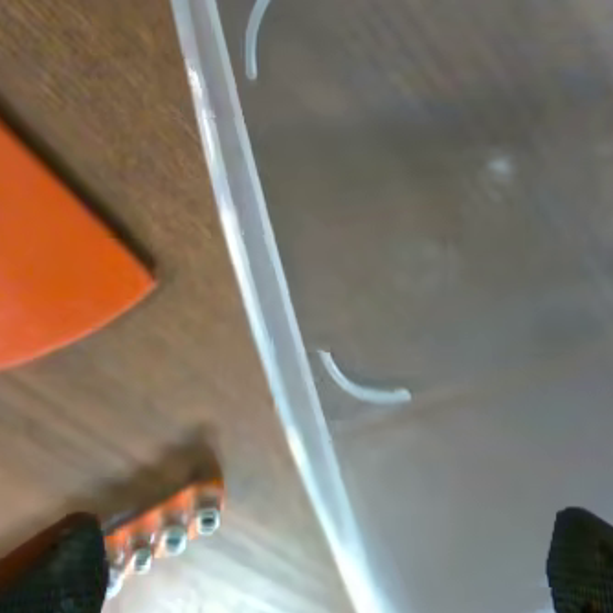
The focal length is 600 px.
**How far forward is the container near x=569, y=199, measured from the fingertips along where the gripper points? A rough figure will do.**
15 cm.

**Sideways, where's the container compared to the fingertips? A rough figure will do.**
Right 9 cm.

